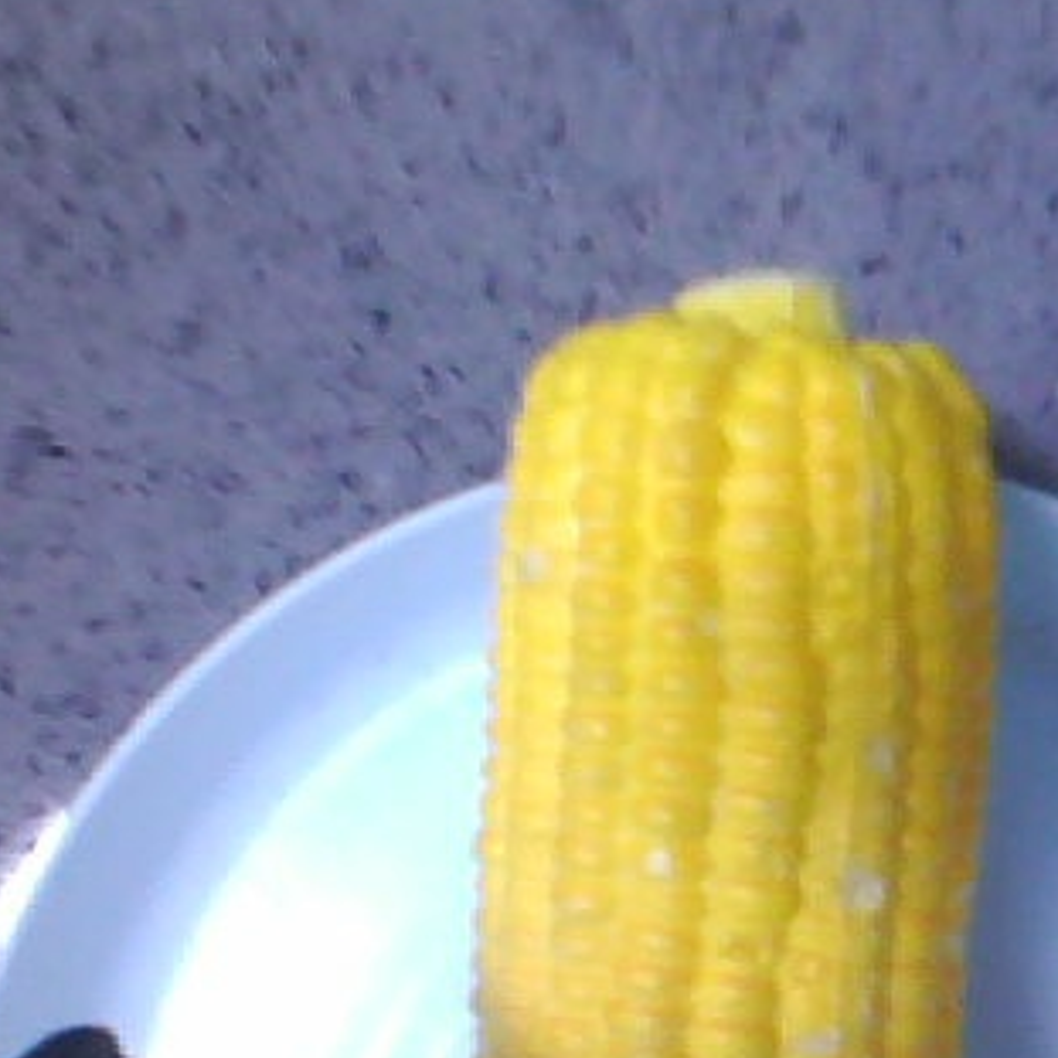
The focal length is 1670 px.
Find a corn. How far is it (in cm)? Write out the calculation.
Location: (750, 511)
Endpoints: (479, 895), (965, 925)
Span in the image = sqrt((965 - 479)**2 + (925 - 895)**2) = 487 px
Real span ~ 4.9 cm
Distance from the camera = focal length * real span / span in the image = 1670 * 4.9 / 487 = 16.8 cm
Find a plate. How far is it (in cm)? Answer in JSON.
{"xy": [250, 903], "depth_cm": 21.2}
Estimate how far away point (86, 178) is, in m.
0.237
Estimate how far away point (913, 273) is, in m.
0.224
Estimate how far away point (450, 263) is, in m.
0.231
